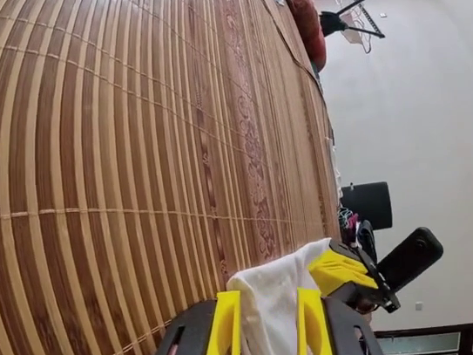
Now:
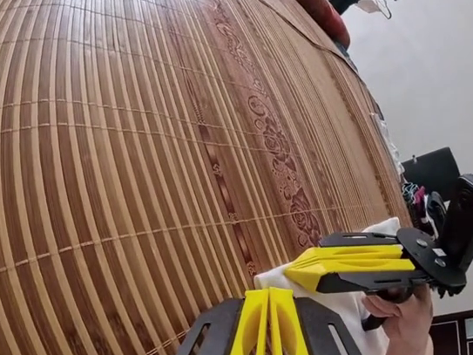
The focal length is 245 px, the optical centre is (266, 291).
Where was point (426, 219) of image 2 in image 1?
[355, 244]
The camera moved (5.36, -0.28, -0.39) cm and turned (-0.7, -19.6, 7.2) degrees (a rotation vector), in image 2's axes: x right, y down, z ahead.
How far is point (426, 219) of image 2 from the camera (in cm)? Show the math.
Same point in image 1: (355, 244)
Lens distortion: too large to triangulate
Estimated depth ~ 116.9 cm
